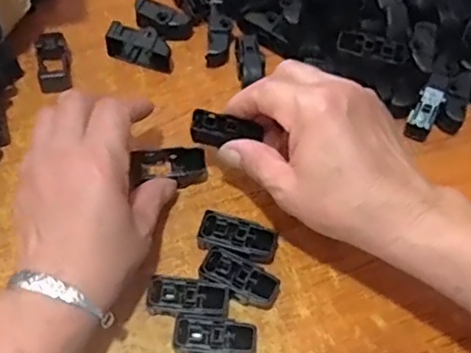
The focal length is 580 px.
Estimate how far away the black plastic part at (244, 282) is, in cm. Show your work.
Edges: (203, 260), (277, 297)
Physical size ≈ 5.3 cm
Size in the image = √((277 − 203)² + (297 − 260)²) = 83 px
Depth = focal length × physical size / size in the image = 580 × 5.3 / 83 = 37.0 cm
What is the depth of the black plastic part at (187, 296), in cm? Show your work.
Edges: (146, 294), (229, 302)
Physical size ≈ 5.2 cm
Size in the image = √((229 − 146)² + (302 − 294)²) = 83 px
Depth = focal length × physical size / size in the image = 580 × 5.2 / 83 = 36.3 cm
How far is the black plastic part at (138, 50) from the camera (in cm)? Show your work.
Edges: (105, 36), (171, 54)
Physical size ≈ 5.0 cm
Size in the image = √((171 − 105)² + (54 − 36)²) = 68 px
Depth = focal length × physical size / size in the image = 580 × 5.0 / 68 = 42.6 cm
